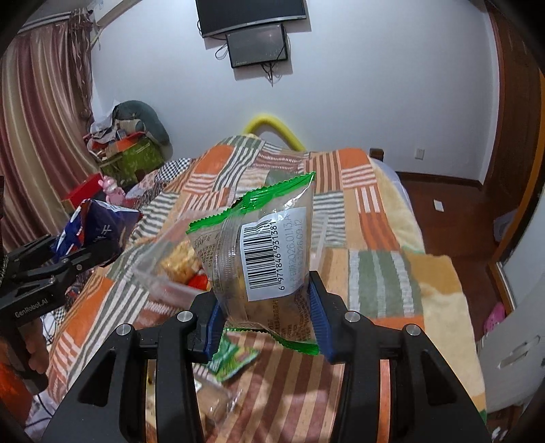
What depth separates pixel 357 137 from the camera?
1.392m

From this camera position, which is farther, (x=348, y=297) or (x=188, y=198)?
(x=188, y=198)

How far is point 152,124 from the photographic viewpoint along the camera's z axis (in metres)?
1.431

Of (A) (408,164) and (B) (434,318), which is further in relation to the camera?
(A) (408,164)

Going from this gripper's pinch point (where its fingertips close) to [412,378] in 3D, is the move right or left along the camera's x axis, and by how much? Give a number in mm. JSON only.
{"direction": "right", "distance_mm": 44}

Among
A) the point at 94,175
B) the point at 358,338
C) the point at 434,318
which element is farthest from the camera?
the point at 94,175

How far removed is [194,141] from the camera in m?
1.628

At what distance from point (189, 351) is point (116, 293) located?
0.387 m

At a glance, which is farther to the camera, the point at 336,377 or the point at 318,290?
the point at 336,377

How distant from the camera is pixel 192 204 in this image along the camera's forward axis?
65.4 centimetres

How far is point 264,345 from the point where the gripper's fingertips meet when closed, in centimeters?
13.7

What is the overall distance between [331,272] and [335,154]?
52.5 cm

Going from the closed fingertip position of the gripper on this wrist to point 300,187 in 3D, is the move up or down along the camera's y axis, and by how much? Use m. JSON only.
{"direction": "up", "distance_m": 0.054}

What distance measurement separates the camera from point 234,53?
1.053 m

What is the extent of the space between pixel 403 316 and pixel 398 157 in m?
1.660

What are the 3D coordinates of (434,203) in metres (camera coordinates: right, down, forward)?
(1.270, -0.172, 1.212)

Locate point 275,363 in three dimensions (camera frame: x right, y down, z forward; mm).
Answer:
(10, 151, 197)

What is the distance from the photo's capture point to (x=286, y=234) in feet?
0.290

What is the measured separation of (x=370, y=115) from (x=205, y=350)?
165.8cm

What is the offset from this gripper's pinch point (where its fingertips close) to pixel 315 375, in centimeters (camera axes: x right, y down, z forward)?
(5.0, 11.9, 4.7)

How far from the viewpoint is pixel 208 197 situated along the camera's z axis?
647 millimetres

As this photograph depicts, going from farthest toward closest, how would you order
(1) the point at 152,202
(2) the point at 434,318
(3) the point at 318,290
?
(1) the point at 152,202
(2) the point at 434,318
(3) the point at 318,290

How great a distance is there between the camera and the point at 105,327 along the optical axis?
26.9 cm

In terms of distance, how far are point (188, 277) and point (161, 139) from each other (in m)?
1.692

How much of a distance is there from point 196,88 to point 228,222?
1.699 metres

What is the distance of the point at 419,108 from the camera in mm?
1089

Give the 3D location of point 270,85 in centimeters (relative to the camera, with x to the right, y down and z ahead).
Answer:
(3.3, -99.5, 124.9)
